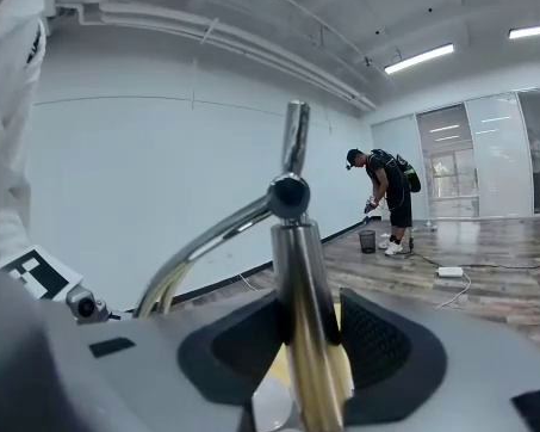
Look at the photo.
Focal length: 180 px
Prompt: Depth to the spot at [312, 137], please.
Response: 9.6 feet.

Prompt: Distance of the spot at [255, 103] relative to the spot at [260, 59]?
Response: 2.0 feet.

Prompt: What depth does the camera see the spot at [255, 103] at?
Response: 7.6 feet.

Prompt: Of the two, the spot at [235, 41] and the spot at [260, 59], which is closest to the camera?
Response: The spot at [235, 41].

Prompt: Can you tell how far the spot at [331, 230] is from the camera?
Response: 10.4 feet.

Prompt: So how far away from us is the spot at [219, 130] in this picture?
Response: 6.8 feet.

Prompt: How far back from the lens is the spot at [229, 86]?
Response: 6.9 feet.

